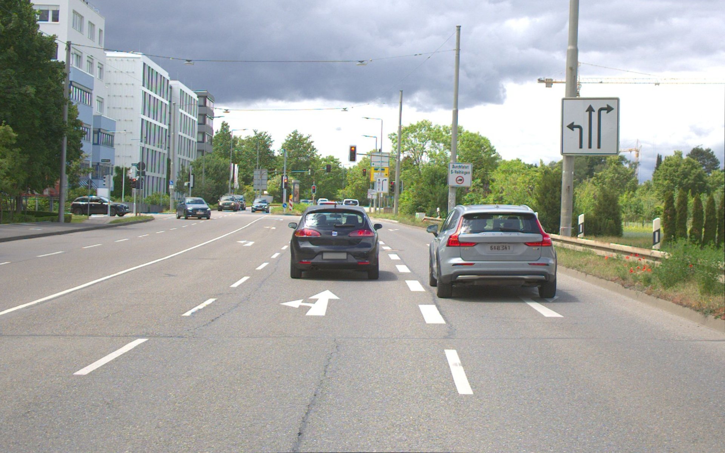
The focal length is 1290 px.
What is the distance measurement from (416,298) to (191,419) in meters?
11.9

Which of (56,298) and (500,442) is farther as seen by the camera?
(56,298)

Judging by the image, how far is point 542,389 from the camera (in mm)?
10640

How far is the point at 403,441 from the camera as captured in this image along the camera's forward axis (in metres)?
8.35

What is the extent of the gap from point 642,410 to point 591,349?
159 inches

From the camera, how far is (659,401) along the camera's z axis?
392 inches

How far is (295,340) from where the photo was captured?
46.7 ft

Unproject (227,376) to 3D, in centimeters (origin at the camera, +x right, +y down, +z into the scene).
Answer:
(-115, 133, 1121)

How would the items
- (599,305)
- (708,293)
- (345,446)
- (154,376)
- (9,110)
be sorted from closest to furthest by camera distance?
(345,446) → (154,376) → (708,293) → (599,305) → (9,110)

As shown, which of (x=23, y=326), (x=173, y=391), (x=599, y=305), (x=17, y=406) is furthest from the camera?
(x=599, y=305)

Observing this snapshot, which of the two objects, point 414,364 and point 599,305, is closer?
point 414,364

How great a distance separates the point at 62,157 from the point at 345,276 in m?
55.4

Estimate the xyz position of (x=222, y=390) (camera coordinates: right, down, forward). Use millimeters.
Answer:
(-1090, 1332, 10257)

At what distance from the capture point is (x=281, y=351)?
42.6 feet

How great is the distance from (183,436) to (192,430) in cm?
28

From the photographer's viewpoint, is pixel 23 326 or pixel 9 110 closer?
pixel 23 326

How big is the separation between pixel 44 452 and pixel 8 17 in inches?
2220

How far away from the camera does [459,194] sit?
72489 mm

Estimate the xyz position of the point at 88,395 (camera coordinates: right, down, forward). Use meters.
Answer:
(-2.12, 1.35, 10.10)

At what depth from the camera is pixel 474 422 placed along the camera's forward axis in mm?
8962

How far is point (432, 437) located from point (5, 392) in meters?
3.68

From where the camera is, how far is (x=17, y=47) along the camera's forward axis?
211 feet

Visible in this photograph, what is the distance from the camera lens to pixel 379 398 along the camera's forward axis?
10.1m
